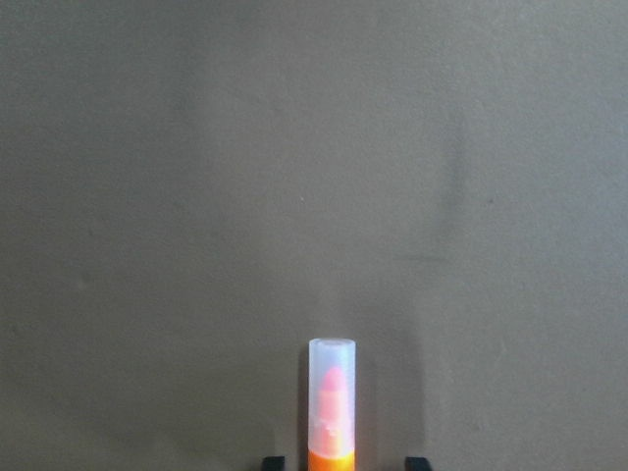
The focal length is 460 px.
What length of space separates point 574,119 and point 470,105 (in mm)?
38

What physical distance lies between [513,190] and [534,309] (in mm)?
43

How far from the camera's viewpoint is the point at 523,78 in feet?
0.54

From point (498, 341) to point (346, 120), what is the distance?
9.5cm

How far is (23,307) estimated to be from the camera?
159 millimetres

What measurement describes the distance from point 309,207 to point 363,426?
0.258ft

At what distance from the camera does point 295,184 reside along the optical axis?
0.16m

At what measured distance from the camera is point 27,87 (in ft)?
0.54

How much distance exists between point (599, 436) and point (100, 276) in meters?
0.18

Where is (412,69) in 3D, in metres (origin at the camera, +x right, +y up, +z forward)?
(0.035, 0.061, 0.164)

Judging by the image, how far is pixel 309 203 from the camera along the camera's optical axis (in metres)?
0.16

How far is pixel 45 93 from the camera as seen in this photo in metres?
0.16

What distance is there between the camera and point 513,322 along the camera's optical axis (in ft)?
0.53

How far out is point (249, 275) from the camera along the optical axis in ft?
0.53

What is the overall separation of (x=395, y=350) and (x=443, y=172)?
6.5 centimetres

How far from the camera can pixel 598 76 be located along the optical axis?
0.16 meters

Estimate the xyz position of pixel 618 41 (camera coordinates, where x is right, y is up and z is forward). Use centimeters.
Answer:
(11.1, 7.2, 16.5)

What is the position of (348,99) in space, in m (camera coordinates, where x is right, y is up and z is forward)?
(0.012, 0.050, 0.164)
